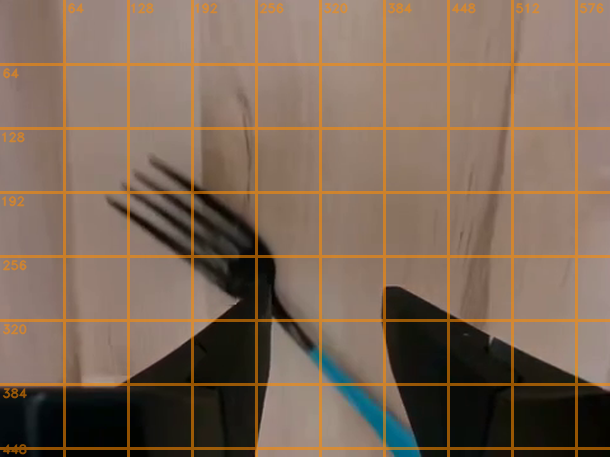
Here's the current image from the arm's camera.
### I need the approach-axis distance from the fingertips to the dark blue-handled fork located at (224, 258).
2.3 centimeters

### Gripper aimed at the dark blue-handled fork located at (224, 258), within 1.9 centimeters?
No

